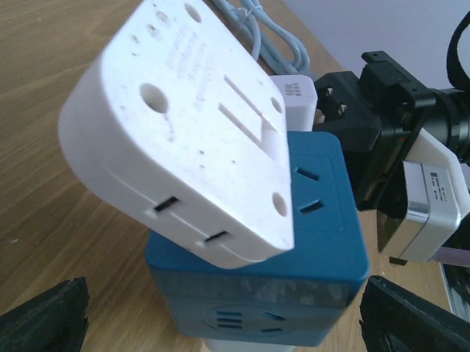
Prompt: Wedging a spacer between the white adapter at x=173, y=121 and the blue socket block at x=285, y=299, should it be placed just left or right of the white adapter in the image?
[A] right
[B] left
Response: [A] right

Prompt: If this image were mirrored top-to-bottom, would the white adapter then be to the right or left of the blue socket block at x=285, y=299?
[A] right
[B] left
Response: [B] left

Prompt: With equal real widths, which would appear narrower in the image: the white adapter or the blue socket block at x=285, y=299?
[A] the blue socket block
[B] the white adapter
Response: [A] the blue socket block

